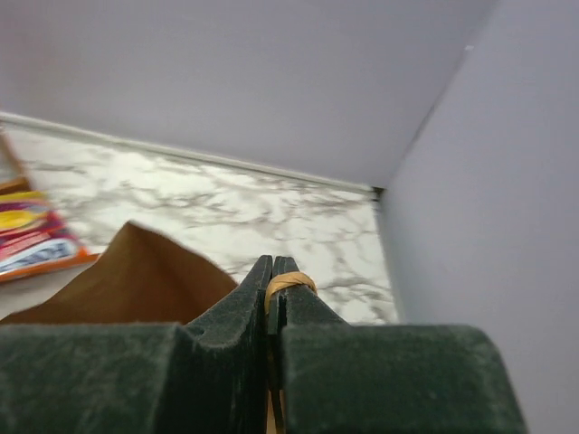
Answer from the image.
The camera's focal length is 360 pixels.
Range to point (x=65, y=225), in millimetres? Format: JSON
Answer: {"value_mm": 493}
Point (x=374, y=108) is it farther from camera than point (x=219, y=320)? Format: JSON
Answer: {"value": true}
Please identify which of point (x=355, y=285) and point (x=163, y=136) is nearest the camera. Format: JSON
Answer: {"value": "point (x=355, y=285)"}
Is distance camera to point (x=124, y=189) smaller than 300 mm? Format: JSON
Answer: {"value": false}
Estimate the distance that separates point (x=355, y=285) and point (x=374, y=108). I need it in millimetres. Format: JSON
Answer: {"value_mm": 316}
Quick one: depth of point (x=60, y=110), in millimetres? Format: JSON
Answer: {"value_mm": 627}
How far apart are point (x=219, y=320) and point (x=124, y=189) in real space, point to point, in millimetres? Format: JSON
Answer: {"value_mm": 567}
